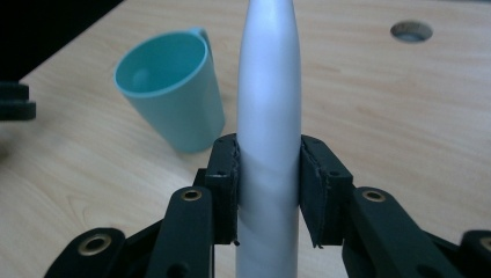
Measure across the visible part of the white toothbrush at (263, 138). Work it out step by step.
True size ≈ 2.3 cm
Edges: (237, 138), (299, 139)
Apparent size = √((299 - 237)² + (139 - 138)²) = 62 px
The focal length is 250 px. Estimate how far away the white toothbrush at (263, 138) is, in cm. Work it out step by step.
Distance = focal length · true size / apparent size = 250 · 2.3 / 62 = 9.3 cm
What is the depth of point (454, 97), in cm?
27.2
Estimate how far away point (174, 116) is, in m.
0.232
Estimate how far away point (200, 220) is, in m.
0.061
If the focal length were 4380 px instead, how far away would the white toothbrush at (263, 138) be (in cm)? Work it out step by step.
Distance = focal length · true size / apparent size = 4380 · 2.3 / 62 = 162.5 cm
